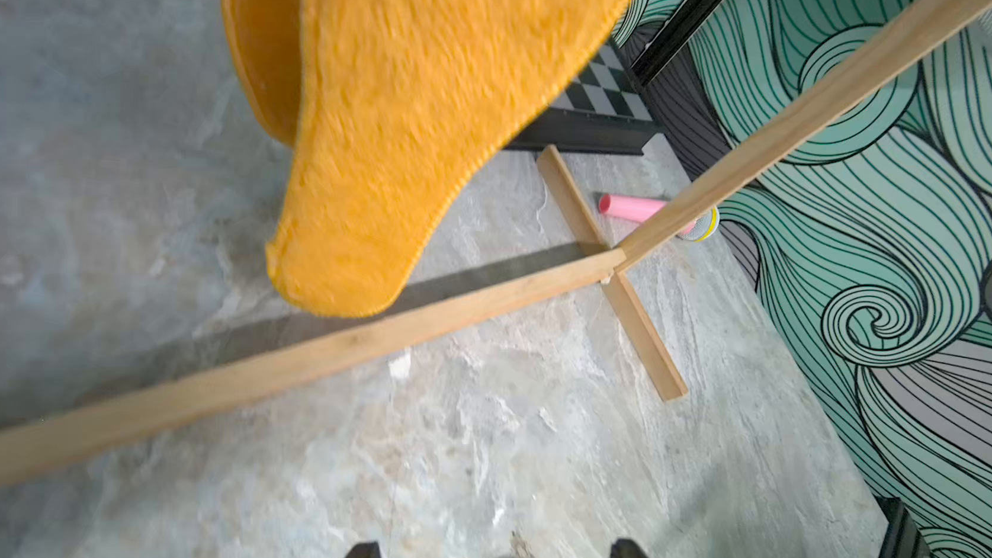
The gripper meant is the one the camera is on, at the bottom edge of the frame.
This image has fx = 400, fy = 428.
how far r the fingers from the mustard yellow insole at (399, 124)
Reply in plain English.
Distance from the fingertips to the mustard yellow insole at (399, 124): 118 millimeters.
